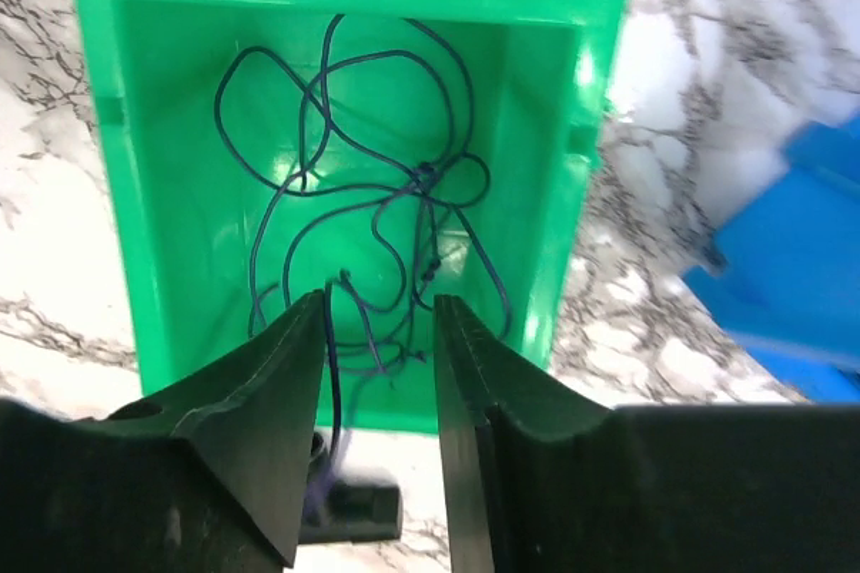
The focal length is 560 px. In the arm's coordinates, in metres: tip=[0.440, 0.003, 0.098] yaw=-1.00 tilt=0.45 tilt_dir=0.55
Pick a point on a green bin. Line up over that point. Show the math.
Green bin: pixel (167, 16)
Spot straight below the gripper: (389, 200)
Error right in the image ≈ -0.053 m
Error up in the image ≈ 0.072 m
Image right, in the arm's axes = (cos(yaw), sin(yaw)) = (cos(-1.00), sin(-1.00)) = (0.540, -0.841)
Image up, in the arm's axes = (-sin(yaw), cos(yaw)) = (0.841, 0.540)
Move = error right × image right + error up × image up = -0.053 × (0.540, -0.841) + 0.072 × (0.841, 0.540) = (0.032, 0.083) m
New position = tip + move = (0.440, 0.003) + (0.032, 0.083) = (0.472, 0.086) m
Distance to move = √(0.032² + 0.083²) = 0.089 m
Already lined up (within 0.02 m)? 0.089 ≥ 0.02, so no
